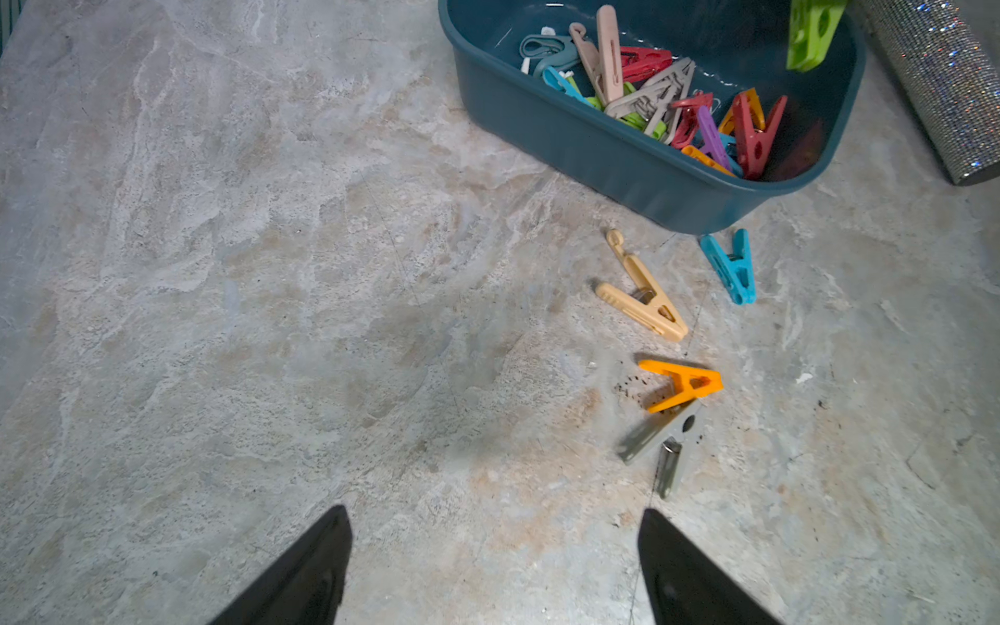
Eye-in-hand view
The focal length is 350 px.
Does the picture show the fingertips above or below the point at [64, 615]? Above.
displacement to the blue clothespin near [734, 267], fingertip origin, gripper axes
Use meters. 0.157m to the right, 0.012m up and 0.154m forward.
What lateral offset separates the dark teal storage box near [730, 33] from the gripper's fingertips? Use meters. 0.177m to the right.
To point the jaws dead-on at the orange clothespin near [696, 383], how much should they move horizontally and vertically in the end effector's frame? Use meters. 0.123m to the right and 0.041m down.
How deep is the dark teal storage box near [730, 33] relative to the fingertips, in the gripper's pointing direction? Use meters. Roughly 0.259m.
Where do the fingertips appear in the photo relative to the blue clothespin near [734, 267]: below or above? Below.
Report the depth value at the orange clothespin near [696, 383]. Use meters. Roughly 0.213m.
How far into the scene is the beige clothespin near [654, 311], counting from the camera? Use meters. Roughly 0.214m.
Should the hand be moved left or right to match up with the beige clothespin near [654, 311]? Right.
